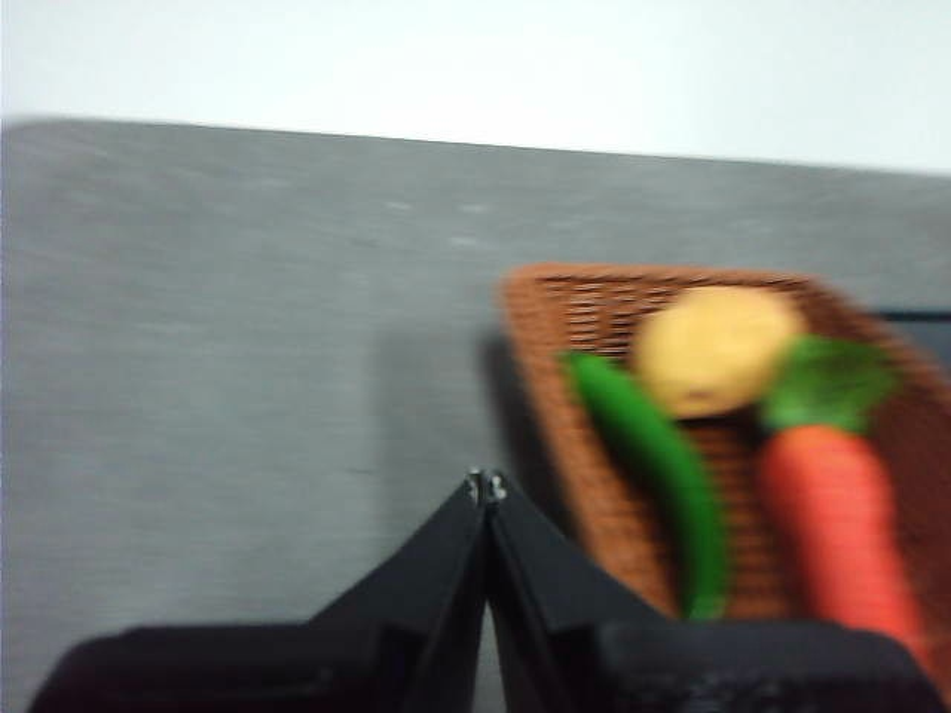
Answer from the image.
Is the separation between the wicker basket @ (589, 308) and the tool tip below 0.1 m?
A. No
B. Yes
A
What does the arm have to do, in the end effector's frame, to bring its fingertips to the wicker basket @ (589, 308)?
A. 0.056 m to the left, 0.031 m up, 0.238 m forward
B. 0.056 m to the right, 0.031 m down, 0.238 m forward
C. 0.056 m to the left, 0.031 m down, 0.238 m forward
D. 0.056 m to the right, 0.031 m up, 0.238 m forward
B
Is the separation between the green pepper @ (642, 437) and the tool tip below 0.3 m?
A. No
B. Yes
B
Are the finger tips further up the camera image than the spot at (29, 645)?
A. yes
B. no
A
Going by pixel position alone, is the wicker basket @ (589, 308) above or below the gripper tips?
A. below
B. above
B
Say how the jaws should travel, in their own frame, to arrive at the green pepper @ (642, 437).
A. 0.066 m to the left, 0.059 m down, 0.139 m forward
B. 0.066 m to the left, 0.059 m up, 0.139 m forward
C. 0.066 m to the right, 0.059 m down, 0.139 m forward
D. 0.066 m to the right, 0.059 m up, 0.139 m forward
C
